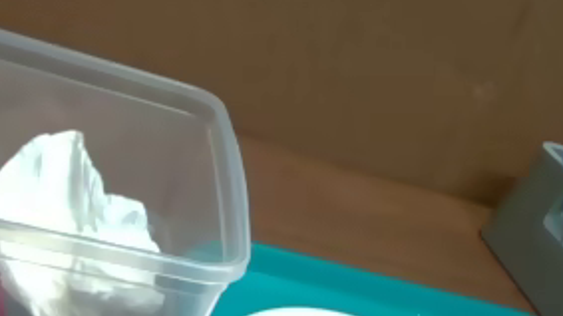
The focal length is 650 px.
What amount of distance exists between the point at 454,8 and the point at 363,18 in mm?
83

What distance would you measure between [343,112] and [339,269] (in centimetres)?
22.7

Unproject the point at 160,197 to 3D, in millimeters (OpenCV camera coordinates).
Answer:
(-77, 26, 405)

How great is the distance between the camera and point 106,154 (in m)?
0.39

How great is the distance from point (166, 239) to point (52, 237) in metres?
0.17

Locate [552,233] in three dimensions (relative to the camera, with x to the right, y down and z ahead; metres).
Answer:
(0.225, 0.064, 0.548)

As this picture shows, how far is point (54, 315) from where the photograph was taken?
0.23m

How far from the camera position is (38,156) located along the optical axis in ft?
1.12

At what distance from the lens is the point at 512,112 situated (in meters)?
0.66

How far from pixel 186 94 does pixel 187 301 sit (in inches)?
6.70

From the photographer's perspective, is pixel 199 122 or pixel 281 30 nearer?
pixel 199 122

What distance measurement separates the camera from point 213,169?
1.049 ft

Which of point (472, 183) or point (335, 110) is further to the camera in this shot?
point (472, 183)

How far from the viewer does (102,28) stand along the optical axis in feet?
1.88

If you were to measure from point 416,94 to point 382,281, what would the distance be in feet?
0.79

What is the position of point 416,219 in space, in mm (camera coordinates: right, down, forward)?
(125, 59, 608)

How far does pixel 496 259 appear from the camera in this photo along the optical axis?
595 millimetres

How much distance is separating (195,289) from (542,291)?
0.39 m

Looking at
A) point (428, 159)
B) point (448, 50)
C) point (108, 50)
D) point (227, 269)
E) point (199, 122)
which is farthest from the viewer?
point (428, 159)

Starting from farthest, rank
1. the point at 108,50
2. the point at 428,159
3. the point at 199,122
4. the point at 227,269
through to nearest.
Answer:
the point at 428,159 > the point at 108,50 > the point at 199,122 > the point at 227,269

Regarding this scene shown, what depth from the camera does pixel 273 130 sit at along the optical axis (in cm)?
63.5

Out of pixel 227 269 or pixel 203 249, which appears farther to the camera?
pixel 203 249

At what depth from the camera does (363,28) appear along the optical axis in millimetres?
599
